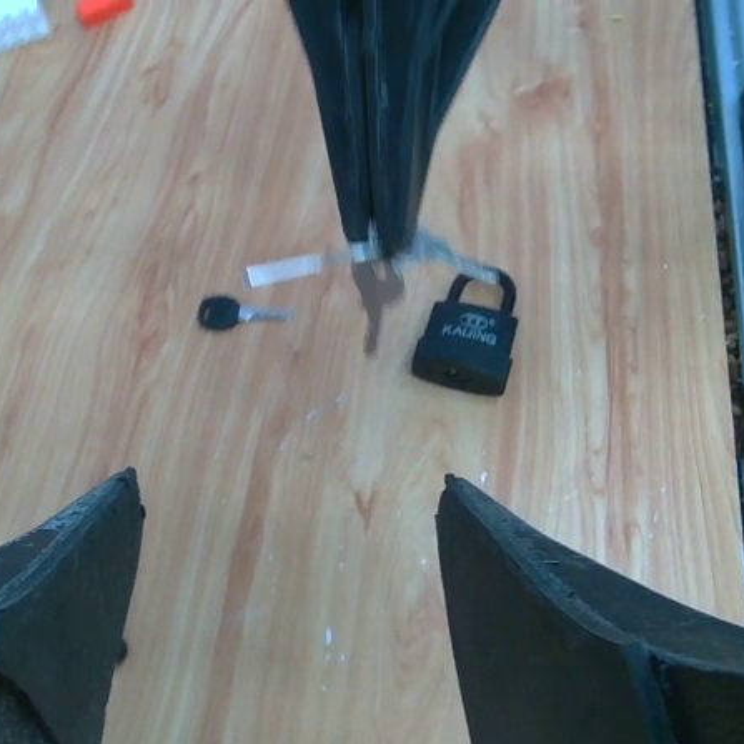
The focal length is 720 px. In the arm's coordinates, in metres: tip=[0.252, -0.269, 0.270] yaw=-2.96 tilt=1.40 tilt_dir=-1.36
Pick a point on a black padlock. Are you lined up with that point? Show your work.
Black padlock: at (466, 340)
Where the gripper would land if lowered straight down: (377, 677)
Gap right in the picture ≈ 0.064 m
Gap up in the picture ≈ 0.184 m
Picture right, in the arm's axes = (cos(yaw), sin(yaw)) = (cos(-2.96), sin(-2.96)) = (-0.984, -0.181)
Picture up, in the arm's axes = (-sin(yaw), cos(yaw)) = (0.181, -0.984)
Move = gap right × picture right + gap up × picture up = 0.064 × (-0.984, -0.181) + 0.184 × (0.181, -0.984) = (-0.030, -0.193) m
Target = tip + move = (0.252, -0.269) + (-0.030, -0.193) = (0.222, -0.462) m
Distance to move = √((-0.030)² + (-0.193)²) = 0.195 m
Lined up (within 0.02 m)? 0.195 ≥ 0.02, so no
